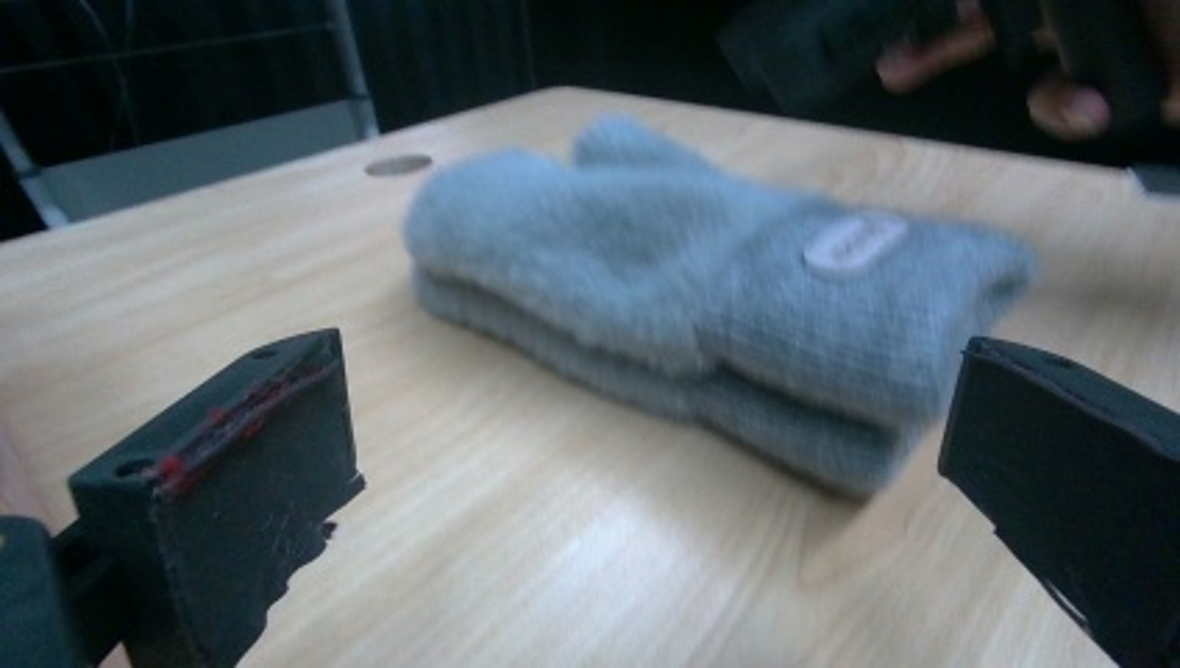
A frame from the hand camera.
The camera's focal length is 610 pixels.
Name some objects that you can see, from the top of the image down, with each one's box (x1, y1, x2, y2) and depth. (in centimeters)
gray knit glove: [406, 120, 1032, 470]; 19.2 cm
gray knit glove: [415, 273, 918, 495]; 15.9 cm

